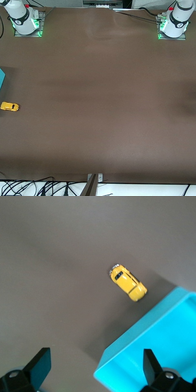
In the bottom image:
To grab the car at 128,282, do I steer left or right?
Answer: Right.
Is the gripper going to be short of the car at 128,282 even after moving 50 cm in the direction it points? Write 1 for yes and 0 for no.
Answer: 0
